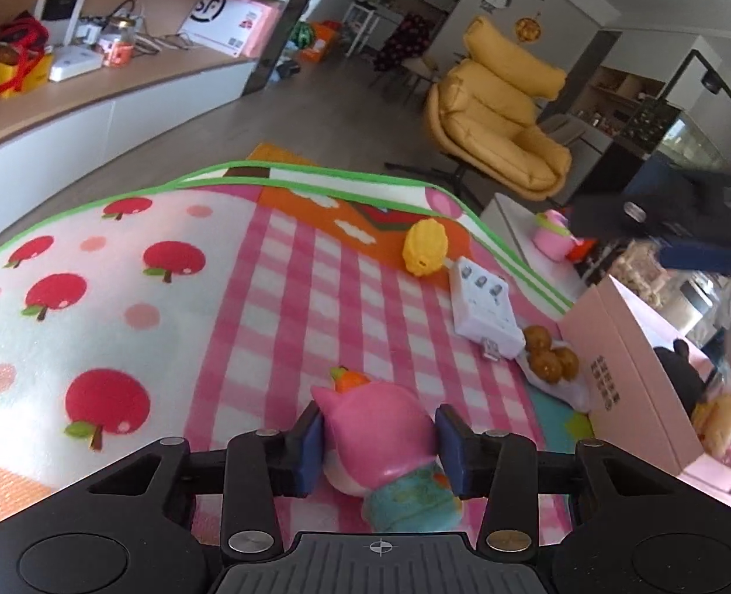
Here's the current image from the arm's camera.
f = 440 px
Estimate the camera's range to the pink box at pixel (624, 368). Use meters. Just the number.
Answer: 0.269
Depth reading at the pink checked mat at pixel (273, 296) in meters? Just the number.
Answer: 0.206
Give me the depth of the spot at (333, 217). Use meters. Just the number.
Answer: 0.301
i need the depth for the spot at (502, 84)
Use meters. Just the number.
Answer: 2.175
